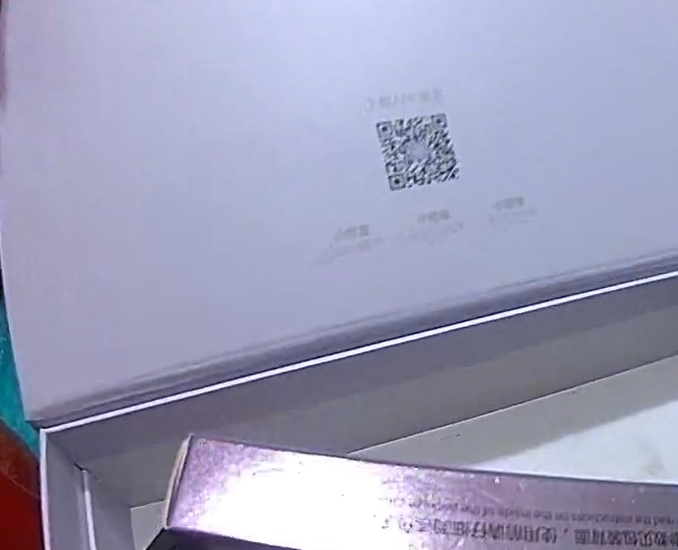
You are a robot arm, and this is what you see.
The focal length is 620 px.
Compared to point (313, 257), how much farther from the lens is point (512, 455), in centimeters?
3.4 centimeters

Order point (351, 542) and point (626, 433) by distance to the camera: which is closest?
Point (351, 542)

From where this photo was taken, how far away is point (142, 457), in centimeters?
15.6 centimeters

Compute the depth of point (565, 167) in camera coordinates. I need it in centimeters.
15.8 centimeters

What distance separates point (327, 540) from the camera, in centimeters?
7.1 centimeters

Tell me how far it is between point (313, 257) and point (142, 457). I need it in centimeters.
7.1 centimeters

